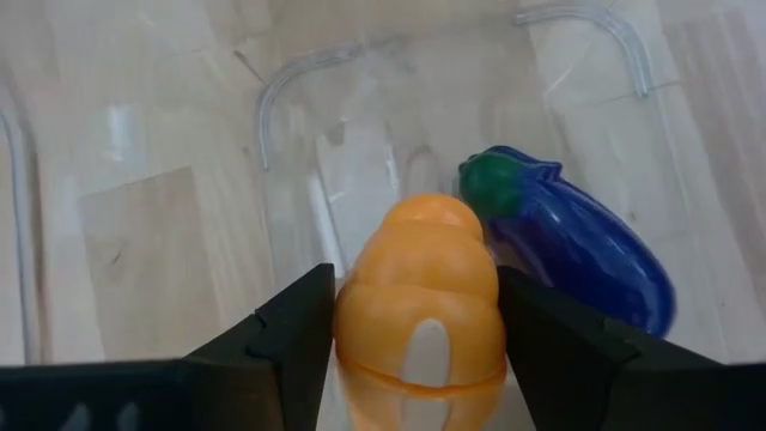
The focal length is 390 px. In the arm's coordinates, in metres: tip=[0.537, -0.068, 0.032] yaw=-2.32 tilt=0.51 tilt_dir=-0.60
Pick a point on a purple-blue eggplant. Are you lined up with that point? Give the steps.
Purple-blue eggplant: pixel (588, 244)
Spot straight below the gripper: (421, 286)
Offset right in the image ~ 0.042 m
Offset up in the image ~ 0.011 m
Image right, in the arm's axes = (cos(yaw), sin(yaw)) = (cos(-2.32), sin(-2.32)) = (-0.681, -0.732)
Image up, in the arm's axes = (-sin(yaw), cos(yaw)) = (0.732, -0.681)
Move = offset right * image right + offset up * image up = 0.042 * (-0.681, -0.732) + 0.011 * (0.732, -0.681) = (-0.021, -0.038) m
Target = tip + move = (0.537, -0.068) + (-0.021, -0.038) = (0.516, -0.106) m
Distance to move = sqrt((-0.021)**2 + (-0.038)**2) = 0.043 m
Lined up (within 0.02 m)? 0.043 >= 0.02, so no
